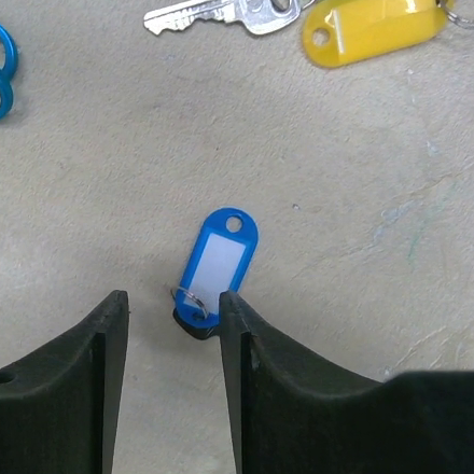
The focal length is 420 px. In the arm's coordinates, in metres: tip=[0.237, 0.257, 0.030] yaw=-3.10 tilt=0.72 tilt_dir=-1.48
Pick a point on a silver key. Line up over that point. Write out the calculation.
Silver key: pixel (249, 7)
Going straight down, the gripper lands at: (175, 287)
Offset right in the image ~ 0.026 m
Offset up in the image ~ 0.100 m
Image right, in the arm's axes = (cos(yaw), sin(yaw)) = (cos(-3.10), sin(-3.10)) = (-0.999, -0.042)
Image up, in the arm's axes = (-sin(yaw), cos(yaw)) = (0.042, -0.999)
Move = offset right * image right + offset up * image up = 0.026 * (-0.999, -0.042) + 0.100 * (0.042, -0.999) = (-0.022, -0.101) m
Goal = tip + move = (0.237, 0.257) + (-0.022, -0.101) = (0.215, 0.156) m
Length of the move = sqrt((-0.022)**2 + (-0.101)**2) = 0.103 m
Lined up already (within 0.02 m)? 0.103 >= 0.02, so no
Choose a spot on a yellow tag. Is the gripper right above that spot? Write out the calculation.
Yellow tag: pixel (359, 25)
Going straight down, the gripper lands at: (175, 287)
Offset right in the image ~ 0.063 m
Offset up in the image ~ 0.092 m
Image right, in the arm's axes = (cos(yaw), sin(yaw)) = (cos(-3.10), sin(-3.10)) = (-0.999, -0.042)
Image up, in the arm's axes = (-sin(yaw), cos(yaw)) = (0.042, -0.999)
Move = offset right * image right + offset up * image up = 0.063 * (-0.999, -0.042) + 0.092 * (0.042, -0.999) = (-0.059, -0.095) m
Goal = tip + move = (0.237, 0.257) + (-0.059, -0.095) = (0.178, 0.162) m
Length of the move = sqrt((-0.059)**2 + (-0.095)**2) = 0.112 m
Lined up (within 0.02 m)? 0.112 >= 0.02, so no
